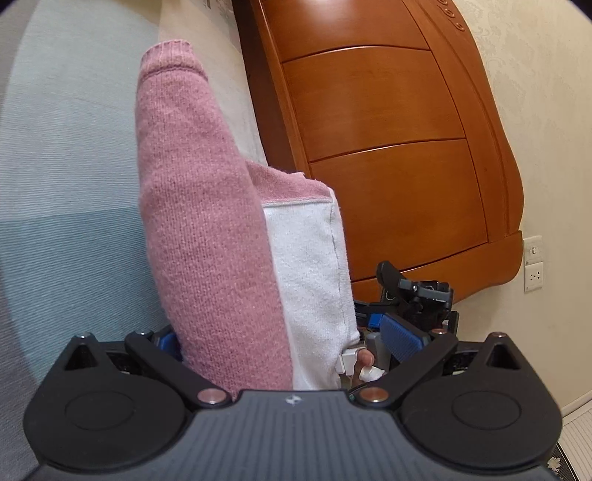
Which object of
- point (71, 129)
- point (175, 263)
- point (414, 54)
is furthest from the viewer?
point (414, 54)

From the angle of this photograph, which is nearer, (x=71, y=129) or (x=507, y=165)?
(x=71, y=129)

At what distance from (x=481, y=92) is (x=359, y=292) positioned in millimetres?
657

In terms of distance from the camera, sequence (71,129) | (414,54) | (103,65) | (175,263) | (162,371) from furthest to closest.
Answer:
(414,54) > (103,65) > (71,129) > (175,263) > (162,371)

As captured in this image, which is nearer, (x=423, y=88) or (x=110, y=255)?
(x=110, y=255)

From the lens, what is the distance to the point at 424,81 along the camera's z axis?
53.3cm

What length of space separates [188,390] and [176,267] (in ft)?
0.158

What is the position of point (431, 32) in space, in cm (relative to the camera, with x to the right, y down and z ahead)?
(39.6, -62.6, 52.8)

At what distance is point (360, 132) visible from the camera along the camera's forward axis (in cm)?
54.8

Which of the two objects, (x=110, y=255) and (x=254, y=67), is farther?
(x=254, y=67)

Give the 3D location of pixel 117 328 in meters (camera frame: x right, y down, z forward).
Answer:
(-0.107, 0.047, 0.137)

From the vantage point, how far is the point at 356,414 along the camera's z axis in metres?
0.053

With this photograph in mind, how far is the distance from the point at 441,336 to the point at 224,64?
47.5 cm

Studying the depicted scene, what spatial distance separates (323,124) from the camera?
1.821ft

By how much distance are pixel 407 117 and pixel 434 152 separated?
0.101 m

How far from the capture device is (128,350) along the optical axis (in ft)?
0.252

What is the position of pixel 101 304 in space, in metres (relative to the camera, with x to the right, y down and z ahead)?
(-0.112, 0.032, 0.131)

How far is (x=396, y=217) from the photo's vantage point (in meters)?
0.558

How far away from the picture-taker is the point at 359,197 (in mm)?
562

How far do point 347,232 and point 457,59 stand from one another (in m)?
0.616

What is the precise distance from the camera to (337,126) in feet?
1.812

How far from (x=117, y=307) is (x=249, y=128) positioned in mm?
376

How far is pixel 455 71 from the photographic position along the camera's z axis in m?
0.538
